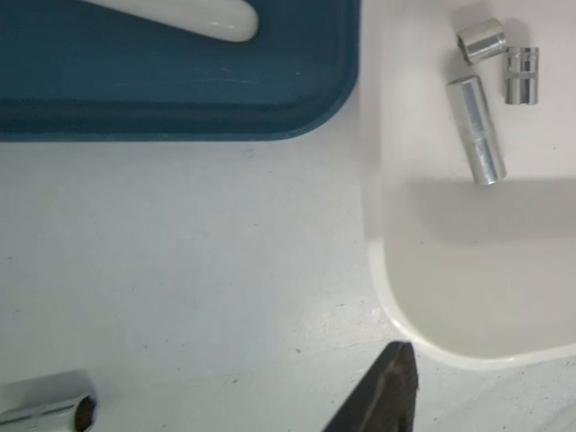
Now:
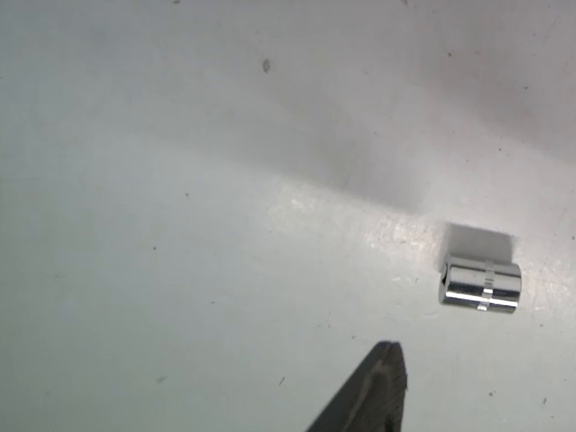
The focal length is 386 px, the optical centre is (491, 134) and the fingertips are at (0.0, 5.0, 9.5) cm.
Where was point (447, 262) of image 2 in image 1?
out of view
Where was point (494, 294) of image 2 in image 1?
out of view
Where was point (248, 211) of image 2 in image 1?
out of view
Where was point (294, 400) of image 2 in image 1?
out of view
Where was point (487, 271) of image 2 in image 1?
[33, 416]
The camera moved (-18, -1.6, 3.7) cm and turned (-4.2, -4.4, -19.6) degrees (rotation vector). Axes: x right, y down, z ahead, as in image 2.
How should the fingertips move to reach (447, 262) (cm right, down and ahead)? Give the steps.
Same point in image 1: out of view, so can't triangulate
Depth by eye ≈ 13.0 cm
Right of the camera ≈ -1.5 cm
Down from the camera ≈ 4.0 cm
Offset = (right, down, depth) - fingertips = (-1.5, 4.0, 13.0) - (0.0, 5.0, 9.5) = (-1.5, -1.0, 3.5) cm
Would closing now pinch that exact spot? no
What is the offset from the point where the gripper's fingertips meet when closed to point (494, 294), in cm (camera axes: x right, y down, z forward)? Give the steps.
Same point in image 1: out of view, so can't triangulate
Depth by eye ≈ 12.6 cm
Right of the camera ≈ 0.1 cm
Down from the camera ≈ 4.9 cm
Offset = (right, down, depth) - fingertips = (0.1, 4.9, 12.6) - (0.0, 5.0, 9.5) = (0.1, -0.1, 3.1) cm
Would closing now pinch that exact spot? no
